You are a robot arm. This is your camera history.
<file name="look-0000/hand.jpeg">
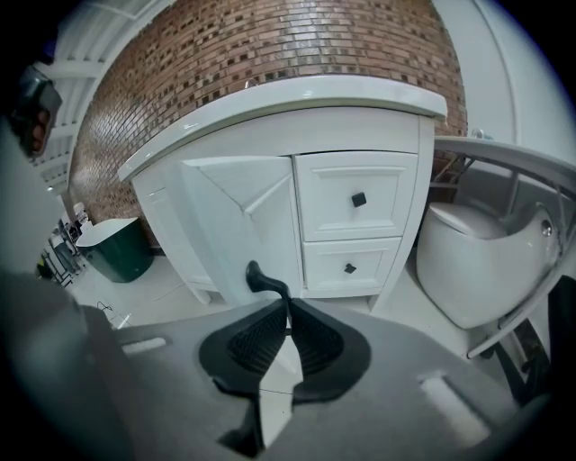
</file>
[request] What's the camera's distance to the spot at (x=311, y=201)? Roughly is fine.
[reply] 12 inches
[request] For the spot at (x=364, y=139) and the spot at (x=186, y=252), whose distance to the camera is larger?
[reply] the spot at (x=186, y=252)
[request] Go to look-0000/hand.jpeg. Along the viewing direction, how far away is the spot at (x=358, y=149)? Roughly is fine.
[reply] 9 inches
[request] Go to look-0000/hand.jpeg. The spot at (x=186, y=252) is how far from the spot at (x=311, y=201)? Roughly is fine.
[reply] 21 inches
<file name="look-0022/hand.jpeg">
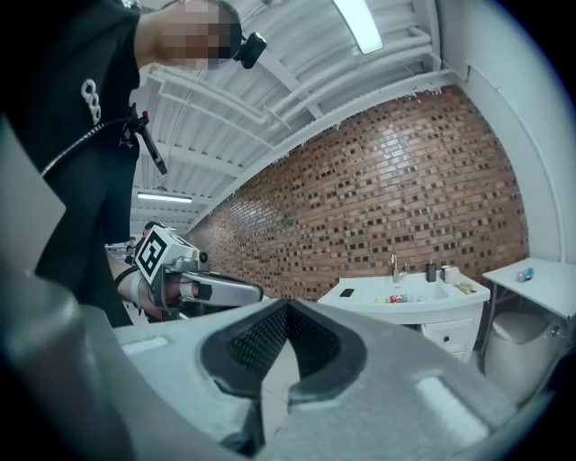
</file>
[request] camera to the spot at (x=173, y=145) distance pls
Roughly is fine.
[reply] 61 inches
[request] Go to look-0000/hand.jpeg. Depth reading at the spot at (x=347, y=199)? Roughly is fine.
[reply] 12 inches
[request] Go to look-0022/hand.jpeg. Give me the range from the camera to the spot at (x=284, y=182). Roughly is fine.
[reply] 68 inches
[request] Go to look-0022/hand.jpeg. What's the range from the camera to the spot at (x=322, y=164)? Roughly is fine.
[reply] 55 inches
